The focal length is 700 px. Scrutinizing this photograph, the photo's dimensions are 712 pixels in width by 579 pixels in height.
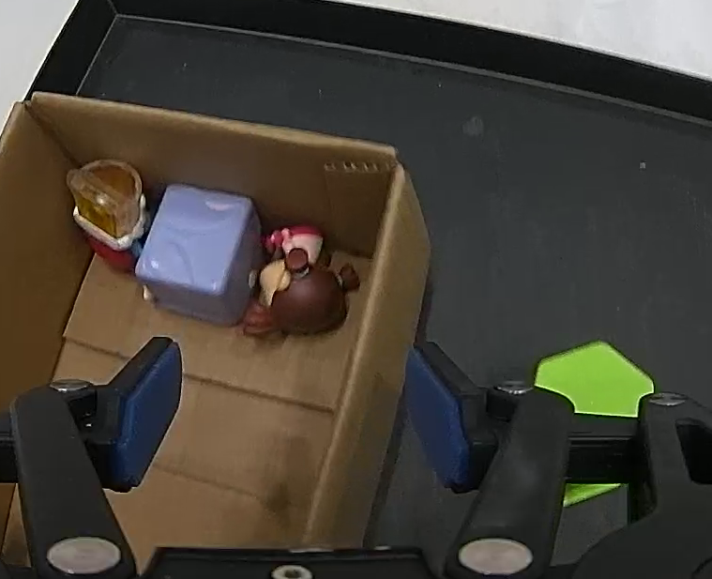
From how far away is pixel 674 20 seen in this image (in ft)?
1.143

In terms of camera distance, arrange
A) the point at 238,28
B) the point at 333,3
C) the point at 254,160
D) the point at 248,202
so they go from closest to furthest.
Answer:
the point at 254,160, the point at 248,202, the point at 333,3, the point at 238,28

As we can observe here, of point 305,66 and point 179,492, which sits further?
point 305,66

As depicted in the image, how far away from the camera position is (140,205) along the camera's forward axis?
10.99 inches

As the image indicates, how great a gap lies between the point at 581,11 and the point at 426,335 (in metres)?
0.201

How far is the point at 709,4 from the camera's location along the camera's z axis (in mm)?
348

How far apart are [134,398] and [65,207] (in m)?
0.213

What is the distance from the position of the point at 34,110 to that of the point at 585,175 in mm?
254

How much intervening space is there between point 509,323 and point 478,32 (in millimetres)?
139

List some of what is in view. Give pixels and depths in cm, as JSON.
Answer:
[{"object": "lilac cube toy", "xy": [197, 263], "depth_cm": 27.3}, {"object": "brown-haired doll", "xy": [305, 296], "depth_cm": 28.4}, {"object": "black tray", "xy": [600, 169], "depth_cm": 32.8}]

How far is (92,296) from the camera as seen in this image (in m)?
0.315

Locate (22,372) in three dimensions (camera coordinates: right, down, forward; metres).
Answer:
(-0.145, 0.040, 0.283)

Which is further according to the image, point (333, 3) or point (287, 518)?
point (333, 3)

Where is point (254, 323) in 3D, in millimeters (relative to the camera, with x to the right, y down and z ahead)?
(-42, 14, 287)

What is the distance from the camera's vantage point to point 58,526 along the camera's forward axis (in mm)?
63

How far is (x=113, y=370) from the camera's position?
0.311 metres

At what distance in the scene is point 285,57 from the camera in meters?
0.358

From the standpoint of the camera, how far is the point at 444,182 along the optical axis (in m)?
0.333
